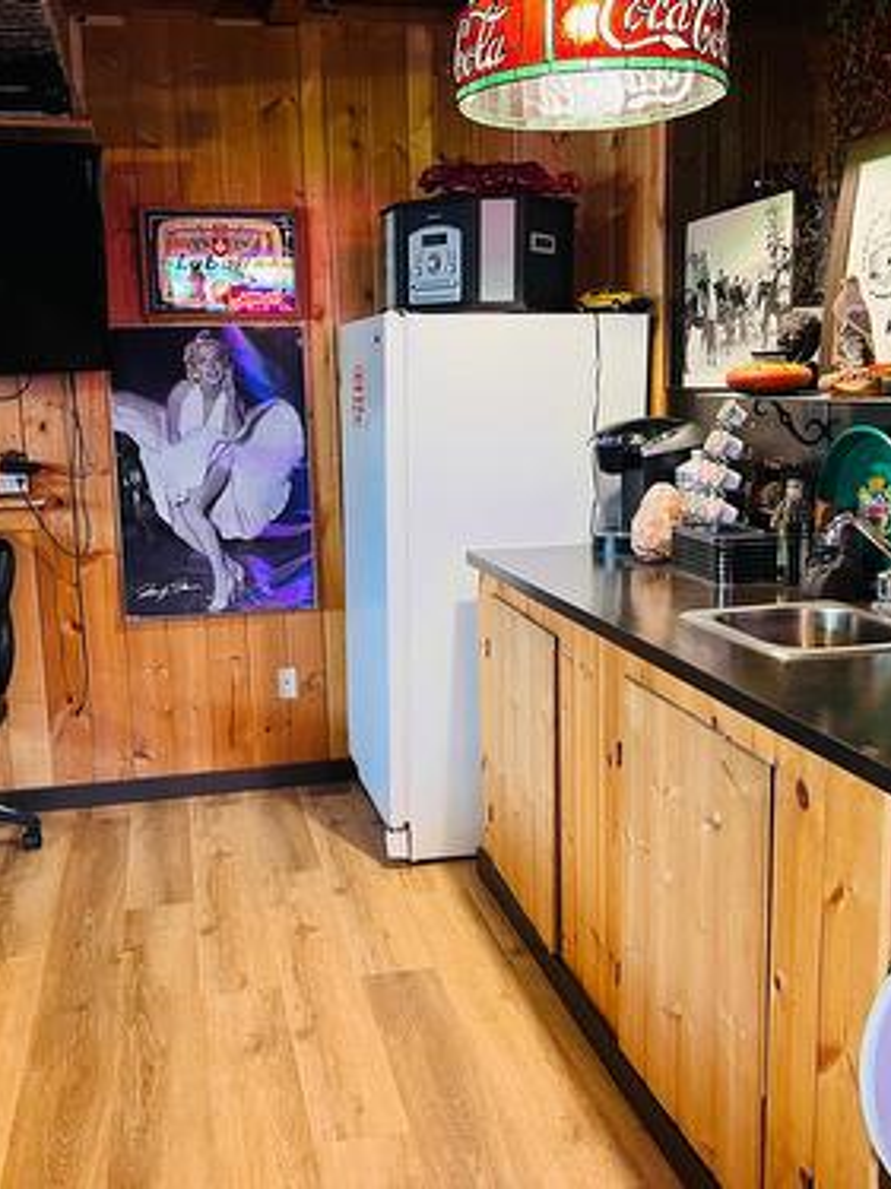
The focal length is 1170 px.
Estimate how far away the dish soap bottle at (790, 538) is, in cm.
247.5
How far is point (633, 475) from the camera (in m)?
3.000
